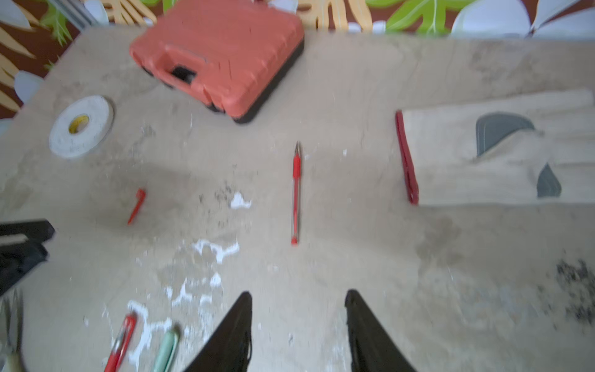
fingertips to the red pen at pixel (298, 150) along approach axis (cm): 23.4
